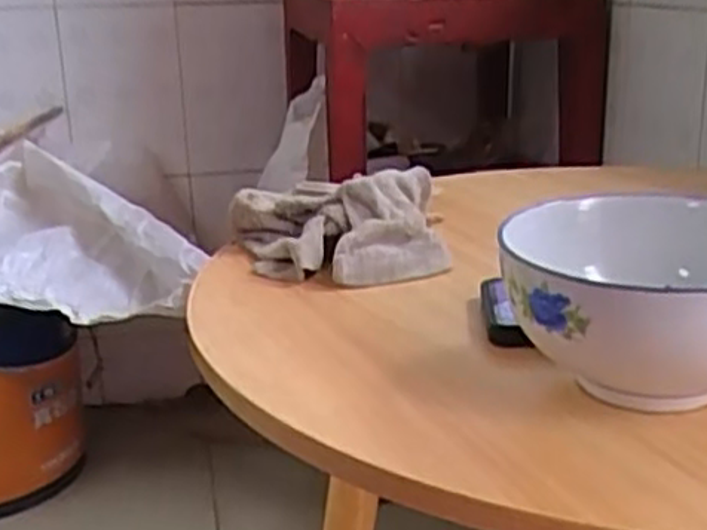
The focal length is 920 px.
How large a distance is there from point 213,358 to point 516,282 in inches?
6.55

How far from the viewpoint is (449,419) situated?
15.95 inches

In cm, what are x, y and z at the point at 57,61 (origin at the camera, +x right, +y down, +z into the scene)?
(-52.5, -36.0, 164.5)

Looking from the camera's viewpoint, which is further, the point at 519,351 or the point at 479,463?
the point at 519,351

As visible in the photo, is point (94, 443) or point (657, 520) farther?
point (94, 443)

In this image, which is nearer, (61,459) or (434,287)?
(434,287)

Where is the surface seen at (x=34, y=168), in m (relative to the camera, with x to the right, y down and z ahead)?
(-0.519, -0.157, 1.512)

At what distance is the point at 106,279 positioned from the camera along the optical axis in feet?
4.62

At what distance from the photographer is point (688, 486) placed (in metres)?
0.34

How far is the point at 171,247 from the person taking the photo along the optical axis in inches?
55.04

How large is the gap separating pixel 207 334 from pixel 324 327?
0.06 meters

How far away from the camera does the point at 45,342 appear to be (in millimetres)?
1476

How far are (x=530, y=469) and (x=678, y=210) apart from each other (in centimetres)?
17.7

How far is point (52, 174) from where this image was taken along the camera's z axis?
59.07 inches

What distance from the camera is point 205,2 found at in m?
1.73

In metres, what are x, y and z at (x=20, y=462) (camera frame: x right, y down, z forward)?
(-0.542, 0.321, 1.508)

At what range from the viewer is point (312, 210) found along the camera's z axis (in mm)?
645

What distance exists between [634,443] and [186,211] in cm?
152.2

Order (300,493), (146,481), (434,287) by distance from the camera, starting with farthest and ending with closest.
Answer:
(146,481)
(300,493)
(434,287)

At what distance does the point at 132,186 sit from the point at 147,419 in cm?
46.3

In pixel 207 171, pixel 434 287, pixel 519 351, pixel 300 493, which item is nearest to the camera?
pixel 519 351

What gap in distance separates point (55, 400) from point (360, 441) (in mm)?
1246

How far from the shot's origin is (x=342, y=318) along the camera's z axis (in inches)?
20.65
